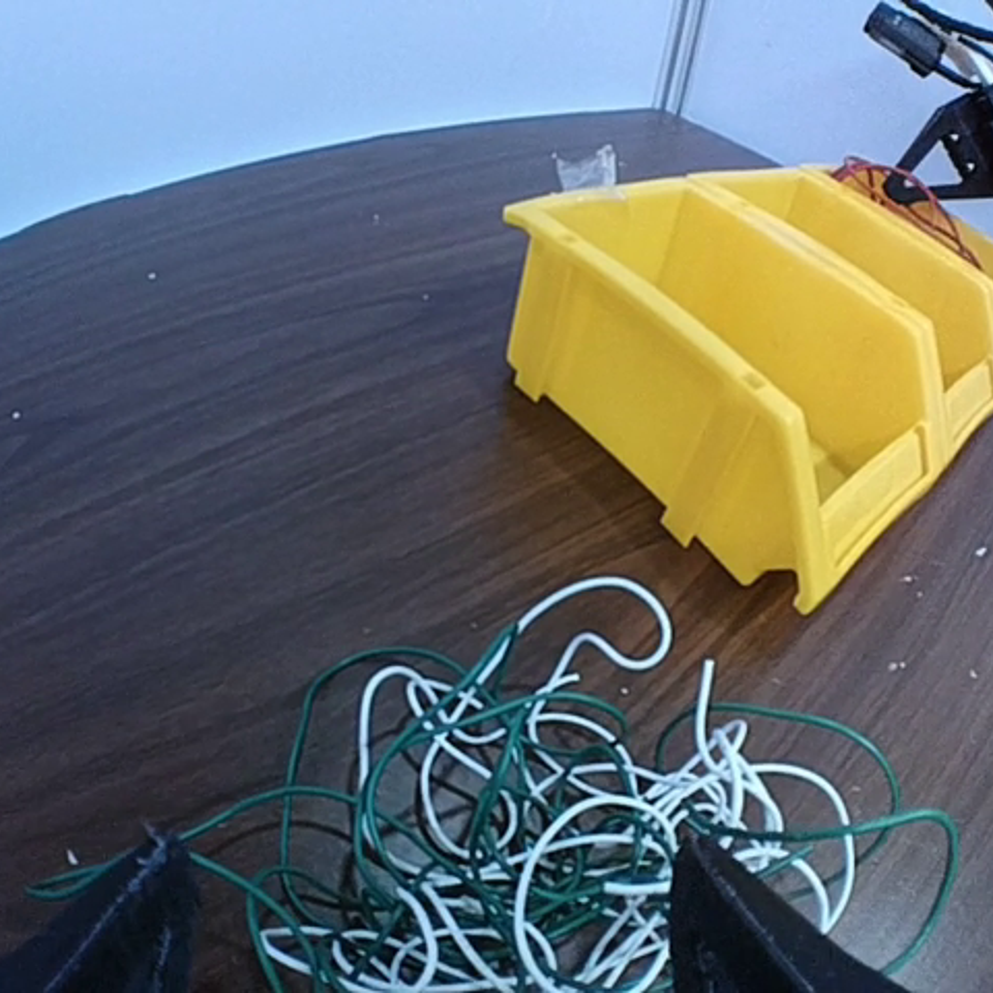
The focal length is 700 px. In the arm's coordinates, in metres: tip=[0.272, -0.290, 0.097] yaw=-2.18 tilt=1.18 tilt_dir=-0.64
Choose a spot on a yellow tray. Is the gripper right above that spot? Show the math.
Yellow tray: pixel (787, 356)
Where the gripper would land: (409, 950)
Offset right in the image ≈ 0.170 m
Offset up in the image ≈ 0.230 m
Image right, in the arm's axes = (cos(yaw), sin(yaw)) = (cos(-2.18), sin(-2.18)) = (-0.572, -0.820)
Image up, in the arm's axes = (-sin(yaw), cos(yaw)) = (0.820, -0.572)
Move = offset right * image right + offset up * image up = 0.170 * (-0.572, -0.820) + 0.230 * (0.820, -0.572) = (0.091, -0.271) m
Goal = tip + move = (0.272, -0.290) + (0.091, -0.271) = (0.363, -0.561) m
Length of the move = sqrt(0.091^2 + (-0.271)^2) = 0.286 m
Lined up (within 0.02 m)? 0.286 >= 0.02, so no
